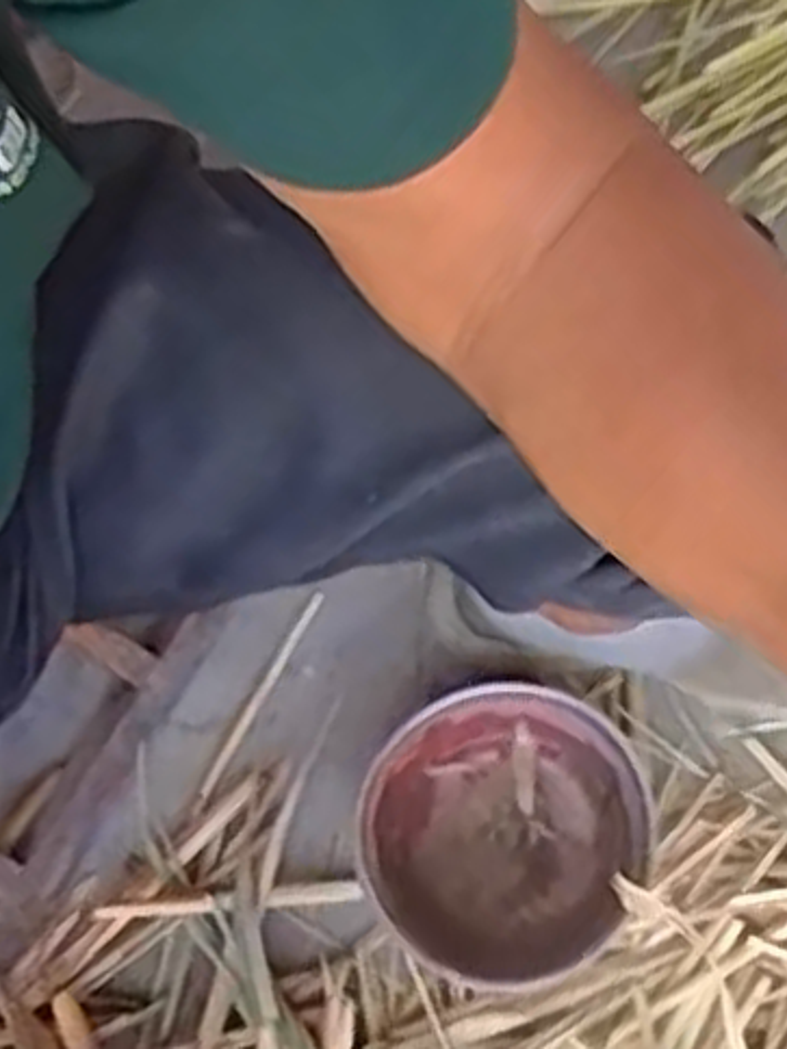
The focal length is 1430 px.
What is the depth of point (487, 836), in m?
0.774
